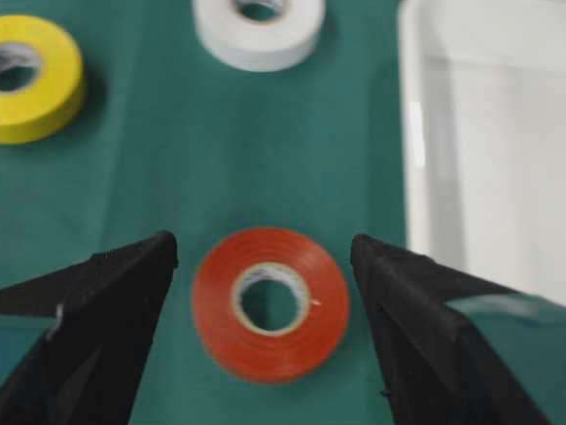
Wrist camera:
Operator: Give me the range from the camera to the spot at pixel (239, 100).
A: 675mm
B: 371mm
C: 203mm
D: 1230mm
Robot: B
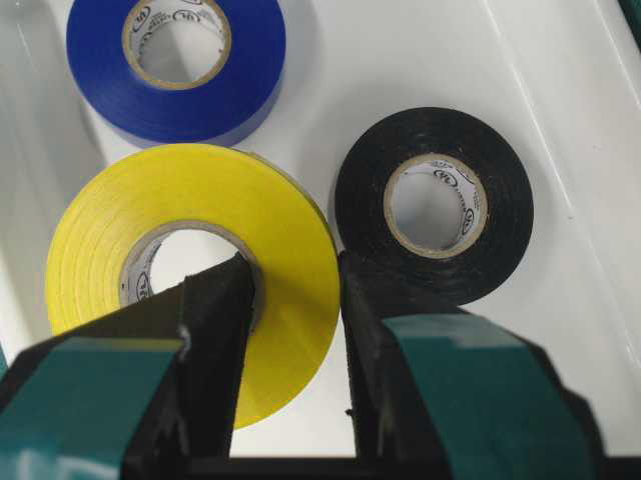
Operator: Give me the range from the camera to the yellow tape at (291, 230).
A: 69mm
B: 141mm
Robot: B
